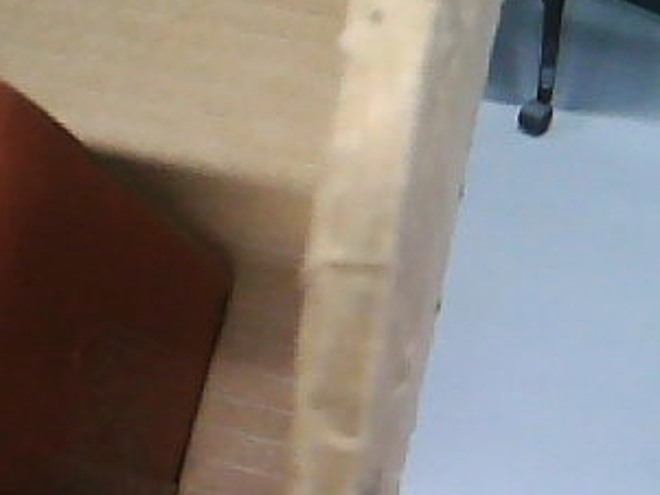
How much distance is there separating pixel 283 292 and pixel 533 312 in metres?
0.909

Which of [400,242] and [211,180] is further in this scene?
[211,180]

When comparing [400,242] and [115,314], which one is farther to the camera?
[115,314]

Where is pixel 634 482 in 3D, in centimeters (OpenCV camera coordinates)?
(30.5, 23.6, 108.8)

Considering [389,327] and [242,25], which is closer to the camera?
[389,327]

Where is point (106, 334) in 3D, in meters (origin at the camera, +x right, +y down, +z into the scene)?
(-0.046, 0.018, 0.221)

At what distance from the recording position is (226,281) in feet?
0.920

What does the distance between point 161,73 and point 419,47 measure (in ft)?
0.658

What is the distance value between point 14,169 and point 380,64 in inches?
3.80

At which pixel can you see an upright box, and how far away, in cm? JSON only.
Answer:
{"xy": [389, 125], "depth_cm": 10.4}

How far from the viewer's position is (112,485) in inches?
9.29

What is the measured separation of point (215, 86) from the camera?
0.968ft

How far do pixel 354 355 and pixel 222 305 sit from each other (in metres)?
0.183

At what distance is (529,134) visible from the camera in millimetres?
1297

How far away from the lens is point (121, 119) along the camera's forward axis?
0.295 meters

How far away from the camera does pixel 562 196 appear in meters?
1.209

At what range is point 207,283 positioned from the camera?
0.881ft

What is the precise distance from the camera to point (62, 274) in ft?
0.669
